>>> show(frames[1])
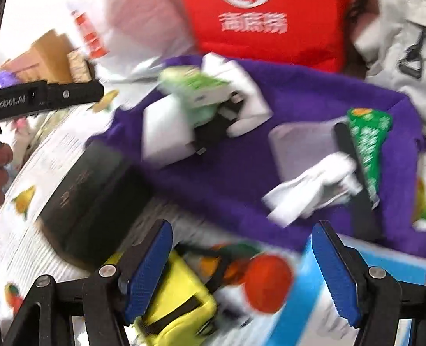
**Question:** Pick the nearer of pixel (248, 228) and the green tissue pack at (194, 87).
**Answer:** Going with pixel (248, 228).

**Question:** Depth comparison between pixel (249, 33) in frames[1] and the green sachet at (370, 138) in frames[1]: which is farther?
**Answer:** The farther one is pixel (249, 33) in frames[1].

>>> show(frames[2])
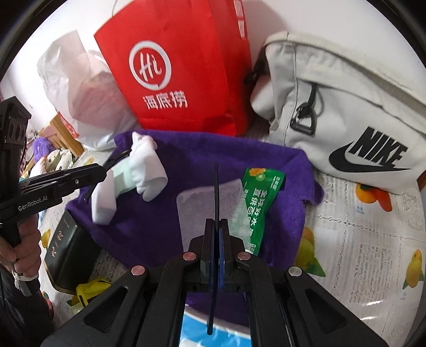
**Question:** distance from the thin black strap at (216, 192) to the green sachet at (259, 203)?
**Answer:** I'd say 5.5 cm.

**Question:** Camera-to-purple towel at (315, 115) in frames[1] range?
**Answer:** I'd say 25.9 cm.

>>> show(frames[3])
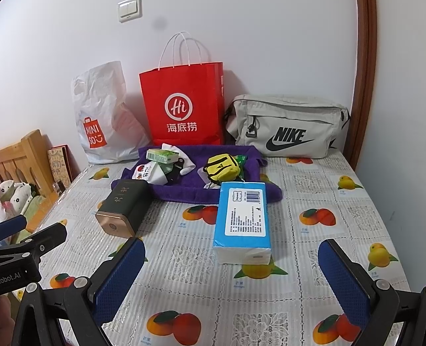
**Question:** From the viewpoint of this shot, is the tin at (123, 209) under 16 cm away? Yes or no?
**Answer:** No.

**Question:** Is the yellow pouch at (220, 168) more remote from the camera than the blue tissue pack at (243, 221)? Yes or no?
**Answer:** Yes.

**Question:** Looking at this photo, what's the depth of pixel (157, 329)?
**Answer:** 22.7 cm.

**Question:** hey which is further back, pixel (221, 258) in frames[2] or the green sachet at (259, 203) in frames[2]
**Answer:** The green sachet at (259, 203) in frames[2], it's more distant.

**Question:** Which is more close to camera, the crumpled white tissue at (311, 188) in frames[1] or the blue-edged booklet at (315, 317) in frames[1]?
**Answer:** The blue-edged booklet, it seems.

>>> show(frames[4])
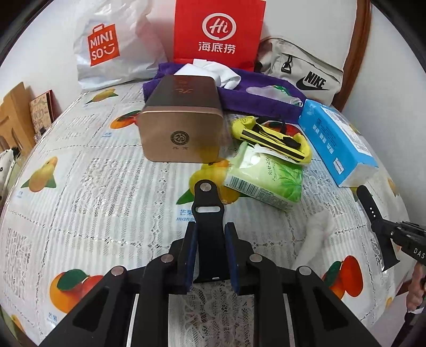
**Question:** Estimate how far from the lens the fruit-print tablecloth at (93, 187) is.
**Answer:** 14.0 cm, roughly.

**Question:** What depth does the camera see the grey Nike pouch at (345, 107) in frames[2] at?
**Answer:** Roughly 12.2 cm.

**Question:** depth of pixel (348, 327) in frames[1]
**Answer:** That's 9.7 cm.

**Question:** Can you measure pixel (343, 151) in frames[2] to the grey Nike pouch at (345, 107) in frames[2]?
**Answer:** Roughly 5.4 cm in a straight line.

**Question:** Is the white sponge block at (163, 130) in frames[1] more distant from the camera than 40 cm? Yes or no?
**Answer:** No.

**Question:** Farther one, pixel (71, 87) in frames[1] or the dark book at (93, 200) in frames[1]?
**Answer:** The dark book at (93, 200) in frames[1], it's more distant.

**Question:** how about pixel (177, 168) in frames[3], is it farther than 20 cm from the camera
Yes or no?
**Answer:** Yes.

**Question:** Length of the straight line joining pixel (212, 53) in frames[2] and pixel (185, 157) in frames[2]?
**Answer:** Somewhere around 16.4 cm.

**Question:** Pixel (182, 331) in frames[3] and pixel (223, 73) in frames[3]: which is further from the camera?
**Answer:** Pixel (223, 73) in frames[3] is the farther one.

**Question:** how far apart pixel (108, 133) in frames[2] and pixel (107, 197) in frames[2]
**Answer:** ~18.8 cm

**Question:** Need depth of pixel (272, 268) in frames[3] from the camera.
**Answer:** Around 30.3 cm.

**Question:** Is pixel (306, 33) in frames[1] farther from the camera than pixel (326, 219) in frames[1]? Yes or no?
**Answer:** Yes.

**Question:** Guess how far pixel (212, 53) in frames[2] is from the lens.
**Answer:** Depth: 14.6 cm.

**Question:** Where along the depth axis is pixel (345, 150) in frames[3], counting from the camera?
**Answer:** Approximately 68.1 cm.

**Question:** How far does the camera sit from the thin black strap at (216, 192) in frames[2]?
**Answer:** 15.7 cm from the camera.

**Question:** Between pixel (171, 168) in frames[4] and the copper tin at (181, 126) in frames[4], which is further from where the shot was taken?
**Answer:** Pixel (171, 168) in frames[4] is farther.

